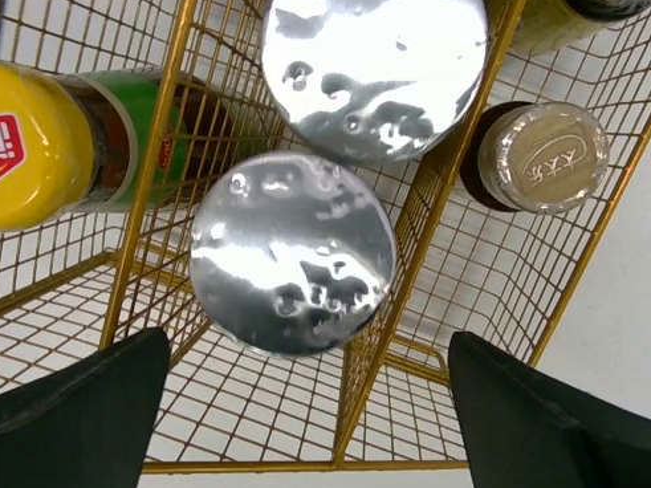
Operator: Relative to the TCP, is the yellow-capped sauce bottle seen at (16, 146) off to the right? Answer yes or no.
Robot: no
